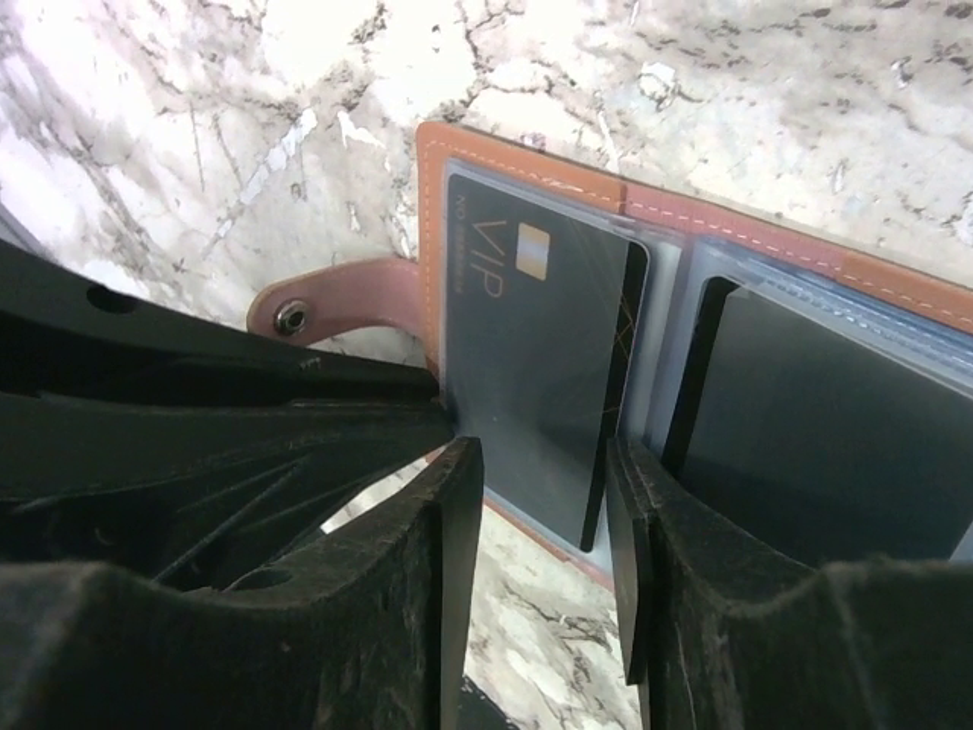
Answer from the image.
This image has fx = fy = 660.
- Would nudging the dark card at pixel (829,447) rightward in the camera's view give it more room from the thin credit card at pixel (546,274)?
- yes
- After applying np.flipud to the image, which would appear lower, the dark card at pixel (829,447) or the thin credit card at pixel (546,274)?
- the thin credit card
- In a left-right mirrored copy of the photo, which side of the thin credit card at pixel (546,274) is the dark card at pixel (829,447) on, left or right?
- left
